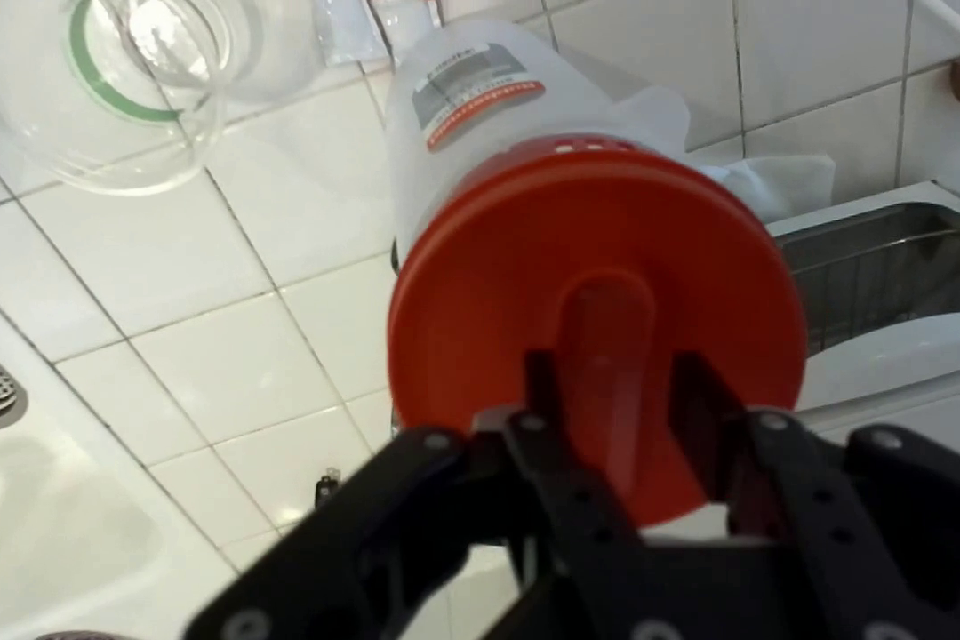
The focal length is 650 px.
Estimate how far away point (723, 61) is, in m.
0.410
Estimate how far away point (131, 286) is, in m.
0.434
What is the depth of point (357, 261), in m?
0.448
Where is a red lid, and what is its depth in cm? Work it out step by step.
Location: (591, 256)
Edge pixels: (416, 243), (794, 400)
Size in the image = √((794 - 416)² + (400 - 243)²) = 409 px
Actual size ≈ 11.2 cm
Distance from the camera = focal length × actual size / size in the image = 650 × 11.2 / 409 = 17.8 cm
